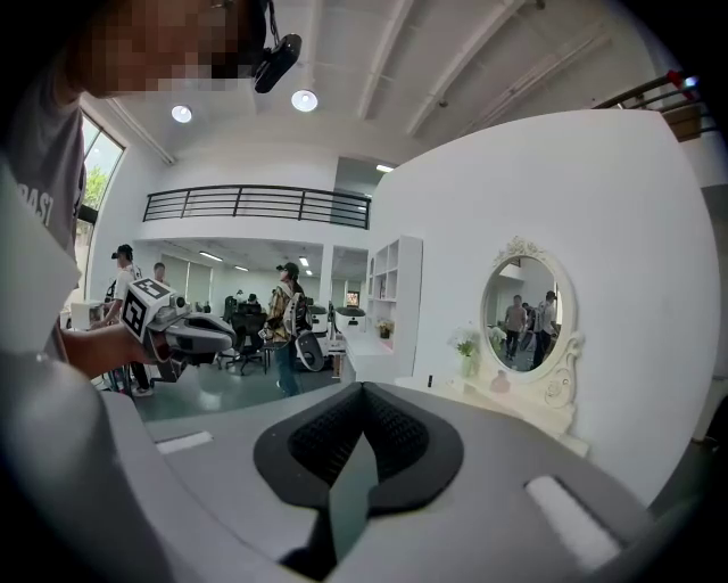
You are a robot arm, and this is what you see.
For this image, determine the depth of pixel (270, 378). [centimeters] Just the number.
214.8
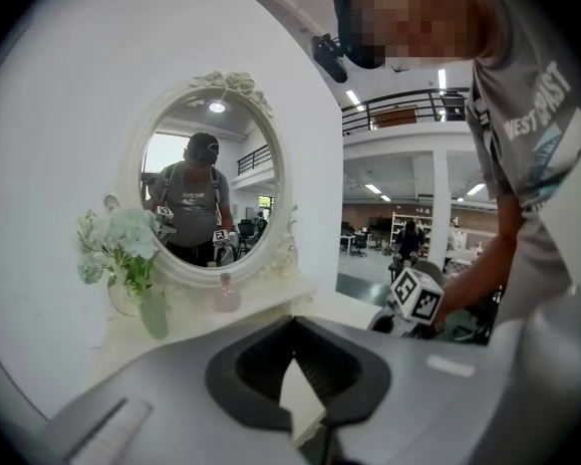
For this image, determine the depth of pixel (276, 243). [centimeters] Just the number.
58.5
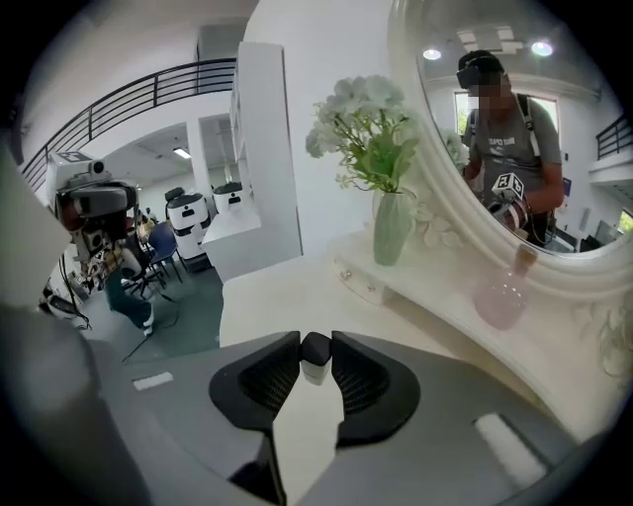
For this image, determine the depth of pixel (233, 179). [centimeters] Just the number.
387.8
